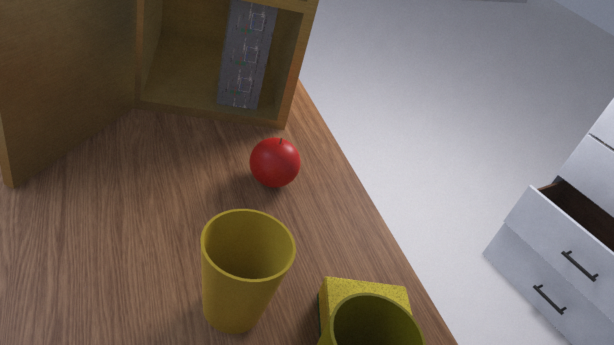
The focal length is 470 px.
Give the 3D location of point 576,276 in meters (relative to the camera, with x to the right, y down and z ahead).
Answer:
(0.771, 0.297, 1.348)

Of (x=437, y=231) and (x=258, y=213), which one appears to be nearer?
(x=258, y=213)

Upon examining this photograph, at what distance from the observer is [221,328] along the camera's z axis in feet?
1.553

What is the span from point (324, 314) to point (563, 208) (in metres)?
1.413

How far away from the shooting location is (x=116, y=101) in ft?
2.212

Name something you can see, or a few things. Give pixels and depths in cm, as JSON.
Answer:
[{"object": "cup", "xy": [244, 257], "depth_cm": 50.3}]

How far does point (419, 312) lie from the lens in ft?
1.842

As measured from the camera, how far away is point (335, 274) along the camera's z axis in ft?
1.886

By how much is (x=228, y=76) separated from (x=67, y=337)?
0.439 m

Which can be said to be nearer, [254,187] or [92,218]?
[92,218]

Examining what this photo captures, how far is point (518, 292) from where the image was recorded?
153.3 centimetres

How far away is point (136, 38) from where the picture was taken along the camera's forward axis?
2.163 feet

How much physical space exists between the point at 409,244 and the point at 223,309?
1.216 m

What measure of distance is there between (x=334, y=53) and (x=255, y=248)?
2270 mm

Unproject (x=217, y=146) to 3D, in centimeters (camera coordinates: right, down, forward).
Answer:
(-13.5, -4.0, 71.0)

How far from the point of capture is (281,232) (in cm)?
46.9

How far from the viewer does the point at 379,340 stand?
1.512 feet

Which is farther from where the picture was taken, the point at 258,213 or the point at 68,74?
the point at 68,74
